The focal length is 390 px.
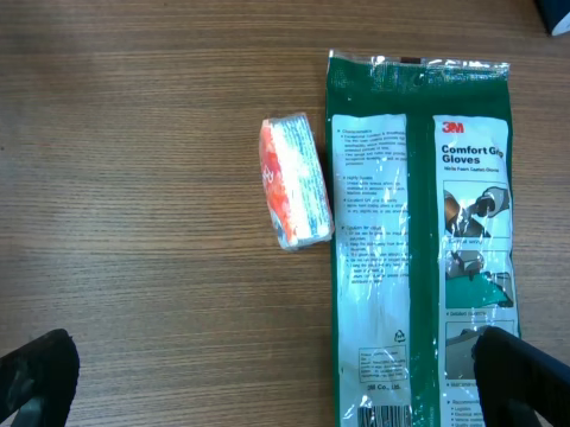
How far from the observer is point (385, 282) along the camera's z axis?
250 mm

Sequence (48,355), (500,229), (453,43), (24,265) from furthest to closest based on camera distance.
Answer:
(453,43) > (500,229) > (24,265) > (48,355)

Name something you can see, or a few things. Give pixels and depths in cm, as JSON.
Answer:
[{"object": "small orange-and-white packet", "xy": [293, 182], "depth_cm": 21.1}]

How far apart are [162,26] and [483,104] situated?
23.5cm

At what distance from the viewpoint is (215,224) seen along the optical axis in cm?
25.6

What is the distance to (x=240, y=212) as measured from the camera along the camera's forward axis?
0.258m

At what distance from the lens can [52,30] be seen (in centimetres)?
25.4

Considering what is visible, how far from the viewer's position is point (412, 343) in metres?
0.249

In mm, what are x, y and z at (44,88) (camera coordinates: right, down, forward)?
(-159, -83, 250)

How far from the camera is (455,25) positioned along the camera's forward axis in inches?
11.53

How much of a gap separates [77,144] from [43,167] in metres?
0.026

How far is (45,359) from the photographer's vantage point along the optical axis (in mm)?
79

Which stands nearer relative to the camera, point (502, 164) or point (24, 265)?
point (24, 265)

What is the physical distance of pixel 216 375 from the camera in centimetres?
24.7

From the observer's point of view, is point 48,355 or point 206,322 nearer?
point 48,355

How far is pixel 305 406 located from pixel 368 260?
0.104 metres

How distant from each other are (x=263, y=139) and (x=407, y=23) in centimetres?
16.1

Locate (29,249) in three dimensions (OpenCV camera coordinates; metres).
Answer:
(-0.162, 0.023, 0.239)
